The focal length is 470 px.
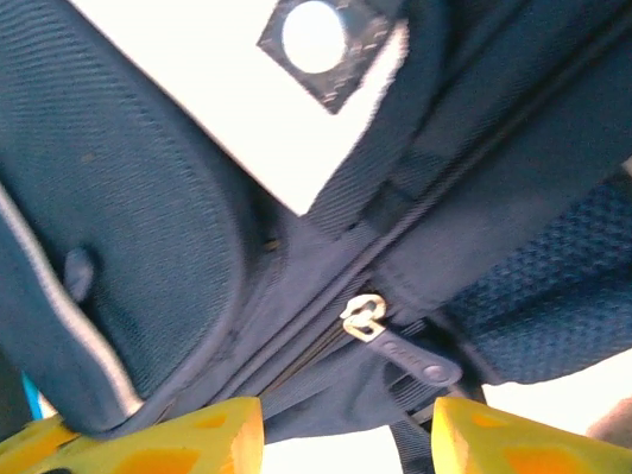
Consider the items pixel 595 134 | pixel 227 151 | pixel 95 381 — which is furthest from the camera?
pixel 95 381

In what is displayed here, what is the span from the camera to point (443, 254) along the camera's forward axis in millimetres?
130

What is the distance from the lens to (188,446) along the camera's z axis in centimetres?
7.1

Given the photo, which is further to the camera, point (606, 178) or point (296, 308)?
point (296, 308)

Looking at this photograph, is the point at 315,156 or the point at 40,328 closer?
the point at 315,156

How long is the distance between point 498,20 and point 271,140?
61 millimetres

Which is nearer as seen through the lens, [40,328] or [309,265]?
[309,265]

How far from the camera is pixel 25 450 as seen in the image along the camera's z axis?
209mm

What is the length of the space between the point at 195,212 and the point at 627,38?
11.5 centimetres

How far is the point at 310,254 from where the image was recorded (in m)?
0.144

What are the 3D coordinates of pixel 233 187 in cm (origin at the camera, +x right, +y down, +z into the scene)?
(-2.3, -1.4, 13.4)

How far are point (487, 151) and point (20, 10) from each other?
0.141 m

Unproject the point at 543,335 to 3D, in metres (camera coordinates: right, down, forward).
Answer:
(0.066, 0.028, 0.130)

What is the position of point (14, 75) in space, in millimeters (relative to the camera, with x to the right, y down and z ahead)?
(-98, -53, 156)

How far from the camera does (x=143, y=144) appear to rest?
0.137 metres

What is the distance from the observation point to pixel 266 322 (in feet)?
0.531

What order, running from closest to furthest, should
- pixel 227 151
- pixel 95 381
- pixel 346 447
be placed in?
pixel 227 151 → pixel 95 381 → pixel 346 447

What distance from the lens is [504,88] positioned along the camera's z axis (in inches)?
4.10

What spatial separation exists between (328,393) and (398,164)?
3.99 inches

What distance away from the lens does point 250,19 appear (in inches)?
4.41

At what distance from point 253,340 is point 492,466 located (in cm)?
11.5

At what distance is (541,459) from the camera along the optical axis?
6.8 cm

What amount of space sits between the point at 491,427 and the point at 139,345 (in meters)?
0.133
